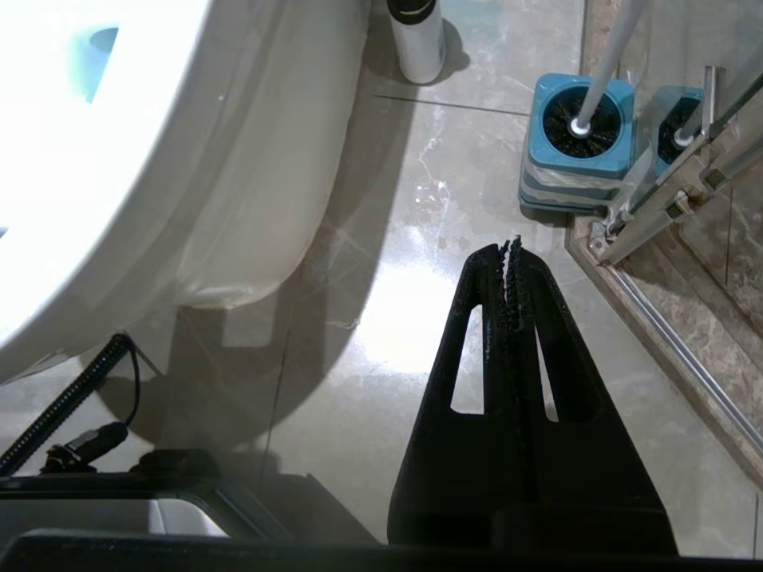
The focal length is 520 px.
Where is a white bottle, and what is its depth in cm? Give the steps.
Position in the image: (409, 26)
Endpoints: (396, 43), (443, 35)
Size in the image = sqrt((443 - 396)^2 + (43 - 35)^2) = 48 px
True size: about 5.8 cm
Distance from the camera = focal length * true size / size in the image = 520 * 5.8 / 48 = 62.8 cm
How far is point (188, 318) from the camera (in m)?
0.67
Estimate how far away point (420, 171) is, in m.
0.69
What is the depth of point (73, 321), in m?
0.28
